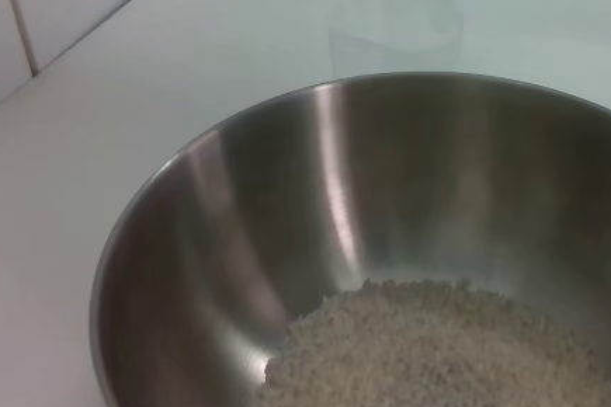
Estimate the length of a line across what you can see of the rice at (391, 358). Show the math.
Physical size ≈ 13.0 cm
Edges: (274, 358), (593, 358)
Size in the image = 593 - 274 = 319 px
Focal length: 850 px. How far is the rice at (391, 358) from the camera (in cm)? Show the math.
Depth = focal length * physical size / size in the image = 850 * 13.0 / 319 = 34.6 cm
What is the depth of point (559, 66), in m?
0.535
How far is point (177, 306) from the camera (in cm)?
32.4
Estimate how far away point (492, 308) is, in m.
0.374
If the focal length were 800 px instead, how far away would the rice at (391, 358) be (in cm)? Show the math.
Depth = focal length * physical size / size in the image = 800 * 13.0 / 319 = 32.6 cm
